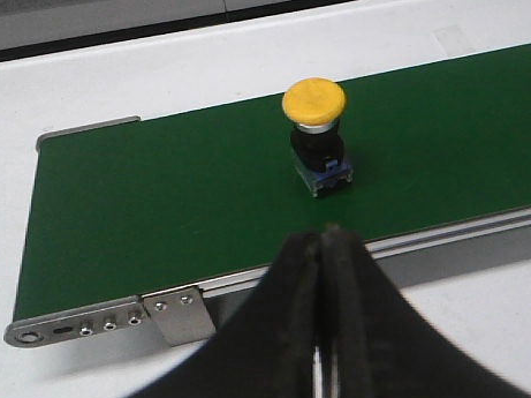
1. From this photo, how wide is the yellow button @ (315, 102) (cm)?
Approximately 3.7 centimetres.
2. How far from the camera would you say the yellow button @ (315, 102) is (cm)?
Approximately 32.3 centimetres.
